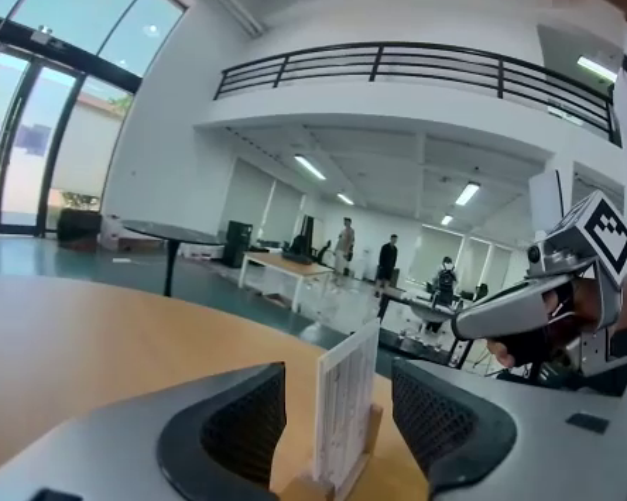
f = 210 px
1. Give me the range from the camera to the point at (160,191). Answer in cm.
Close to 334cm.
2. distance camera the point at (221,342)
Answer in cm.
About 30cm.
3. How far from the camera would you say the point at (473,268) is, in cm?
It's roughly 422cm from the lens.
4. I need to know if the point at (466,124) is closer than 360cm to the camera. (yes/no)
yes
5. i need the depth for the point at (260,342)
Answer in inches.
I'd estimate 13in.
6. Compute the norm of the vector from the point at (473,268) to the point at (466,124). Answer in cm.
Roughly 390cm in a straight line.
